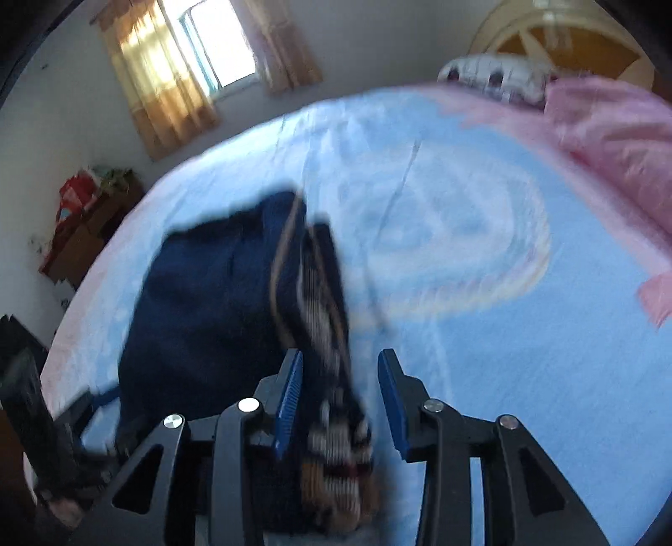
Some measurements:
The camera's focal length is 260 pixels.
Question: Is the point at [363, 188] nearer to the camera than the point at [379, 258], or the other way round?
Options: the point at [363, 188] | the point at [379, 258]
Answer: the point at [379, 258]

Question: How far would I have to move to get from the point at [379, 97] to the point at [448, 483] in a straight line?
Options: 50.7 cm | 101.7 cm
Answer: 101.7 cm

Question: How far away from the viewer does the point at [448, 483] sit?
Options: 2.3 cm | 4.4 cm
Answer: 4.4 cm

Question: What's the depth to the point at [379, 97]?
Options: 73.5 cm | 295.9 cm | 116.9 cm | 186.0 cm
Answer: 73.5 cm

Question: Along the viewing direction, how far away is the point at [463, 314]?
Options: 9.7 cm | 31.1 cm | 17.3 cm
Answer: 17.3 cm

